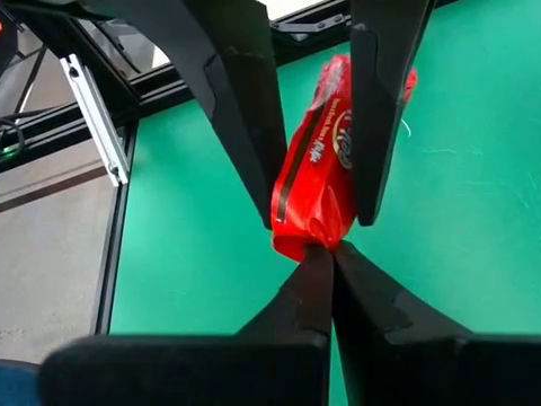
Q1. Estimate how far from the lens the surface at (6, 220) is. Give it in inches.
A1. 75.4

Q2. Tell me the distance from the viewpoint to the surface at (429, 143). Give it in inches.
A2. 12.4

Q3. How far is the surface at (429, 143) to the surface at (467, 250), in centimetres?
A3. 10.5

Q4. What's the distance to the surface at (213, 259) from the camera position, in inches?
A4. 13.2

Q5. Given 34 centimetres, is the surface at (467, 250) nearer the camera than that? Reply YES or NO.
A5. YES

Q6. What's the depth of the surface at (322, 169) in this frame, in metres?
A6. 0.099

